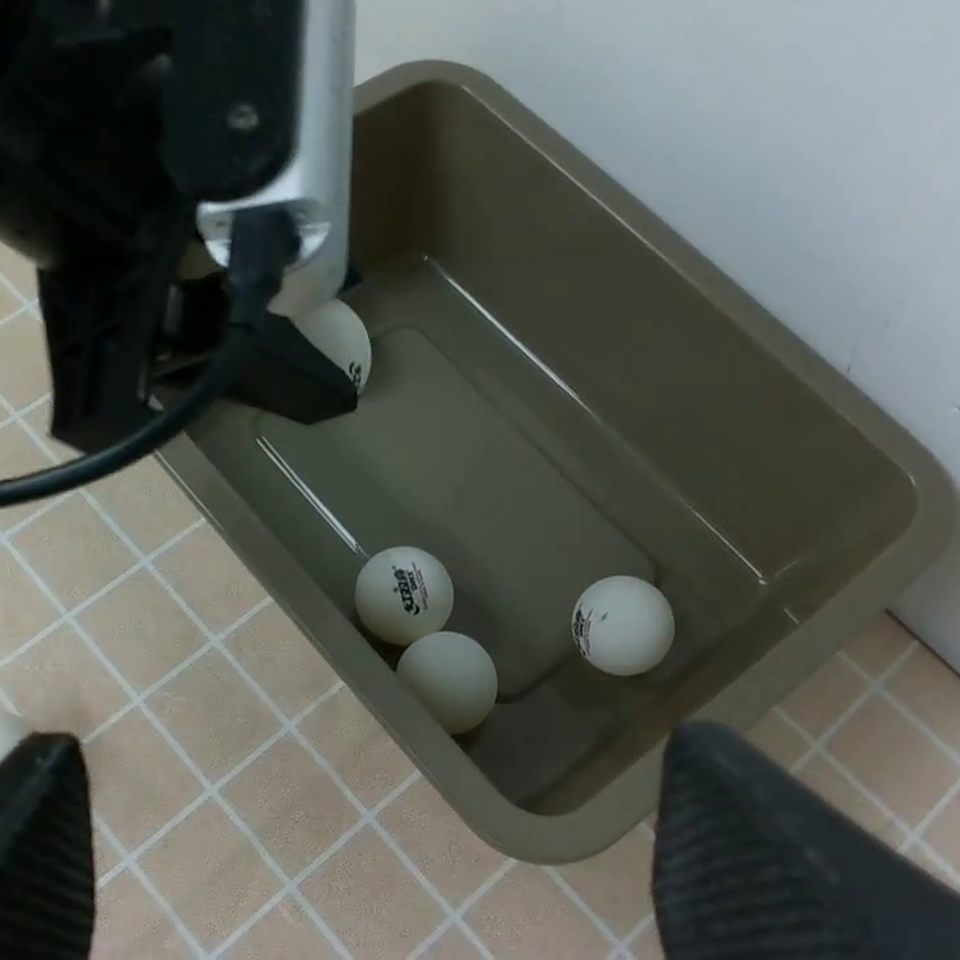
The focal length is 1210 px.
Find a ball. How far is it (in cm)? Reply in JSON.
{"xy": [623, 615], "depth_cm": 47.0}
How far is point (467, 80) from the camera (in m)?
0.534
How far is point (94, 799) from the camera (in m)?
0.464
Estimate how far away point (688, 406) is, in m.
0.515
